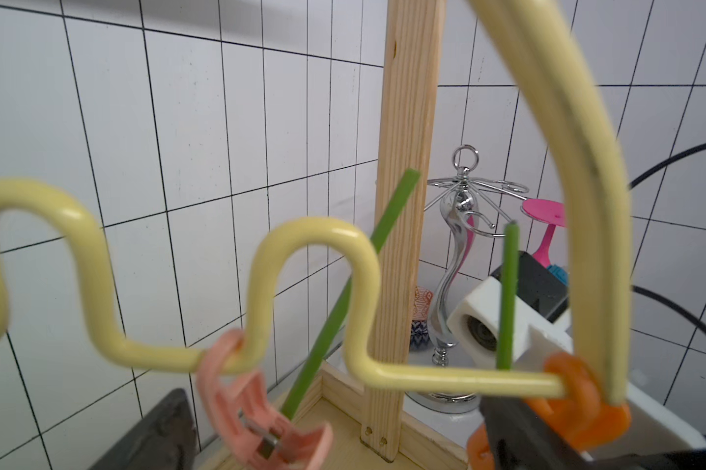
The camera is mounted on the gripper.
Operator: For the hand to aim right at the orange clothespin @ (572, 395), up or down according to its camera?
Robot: up
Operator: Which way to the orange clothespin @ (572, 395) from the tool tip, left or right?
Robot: right
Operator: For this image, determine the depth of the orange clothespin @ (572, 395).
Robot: about 8.2 centimeters
